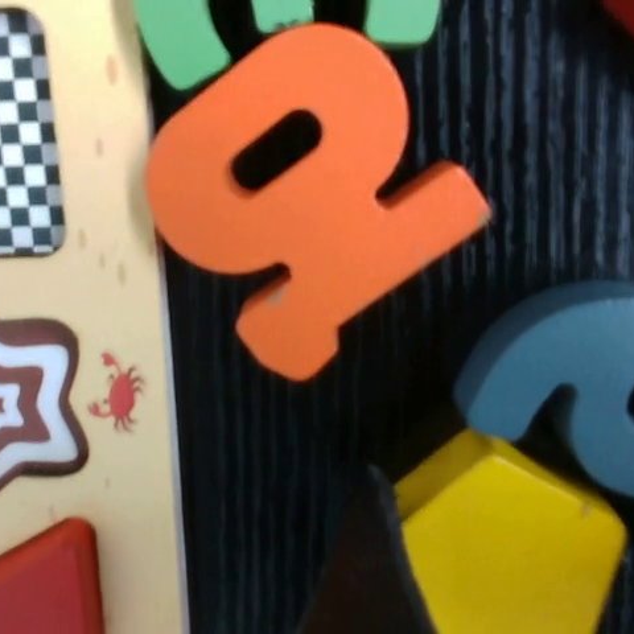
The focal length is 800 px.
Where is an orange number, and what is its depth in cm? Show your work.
Position in the image: (312, 197)
Endpoints: (217, 81), (390, 291)
Apparent size = sqrt((390 - 217)^2 + (291 - 81)^2) = 272 px
Real size ≈ 3.6 cm
Distance = focal length * real size / apparent size = 800 * 3.6 / 272 = 10.6 cm
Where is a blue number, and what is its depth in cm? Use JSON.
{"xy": [569, 382], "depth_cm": 10.9}
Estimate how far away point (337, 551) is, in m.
0.087
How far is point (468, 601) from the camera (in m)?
0.116
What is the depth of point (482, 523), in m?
0.113
